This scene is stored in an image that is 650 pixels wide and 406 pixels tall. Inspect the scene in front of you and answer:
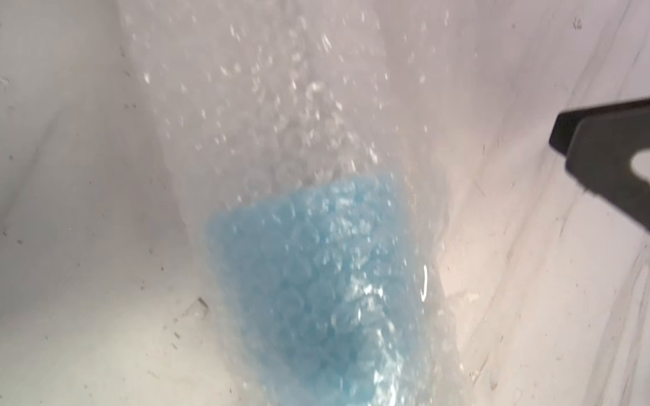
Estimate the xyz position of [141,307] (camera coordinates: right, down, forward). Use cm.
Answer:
(-8.4, 4.5, 18.1)

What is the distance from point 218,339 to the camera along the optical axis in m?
0.190

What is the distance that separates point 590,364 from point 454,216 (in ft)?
0.533

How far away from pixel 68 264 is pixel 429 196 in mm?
193

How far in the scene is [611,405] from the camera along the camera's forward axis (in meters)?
0.282

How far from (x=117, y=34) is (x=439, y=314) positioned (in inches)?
8.71

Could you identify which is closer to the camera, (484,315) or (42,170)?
(42,170)

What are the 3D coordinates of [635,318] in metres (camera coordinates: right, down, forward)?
(0.259, 0.090, 0.303)

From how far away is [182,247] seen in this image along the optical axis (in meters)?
0.190

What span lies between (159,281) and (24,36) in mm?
114

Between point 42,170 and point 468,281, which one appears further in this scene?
point 468,281

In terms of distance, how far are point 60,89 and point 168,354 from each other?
121 millimetres

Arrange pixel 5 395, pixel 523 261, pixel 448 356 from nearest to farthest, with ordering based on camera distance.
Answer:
1. pixel 5 395
2. pixel 448 356
3. pixel 523 261

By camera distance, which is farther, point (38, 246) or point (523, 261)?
point (523, 261)

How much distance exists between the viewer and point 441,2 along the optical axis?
10.43 inches

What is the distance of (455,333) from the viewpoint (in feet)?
0.784

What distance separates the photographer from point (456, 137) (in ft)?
0.842

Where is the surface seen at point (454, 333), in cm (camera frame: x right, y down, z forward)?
(8.3, 7.8, 23.8)

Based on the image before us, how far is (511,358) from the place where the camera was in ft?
0.827

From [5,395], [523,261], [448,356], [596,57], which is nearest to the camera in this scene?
[5,395]

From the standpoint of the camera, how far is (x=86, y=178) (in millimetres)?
180

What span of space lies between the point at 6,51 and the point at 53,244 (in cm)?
7.9

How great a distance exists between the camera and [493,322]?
250 millimetres
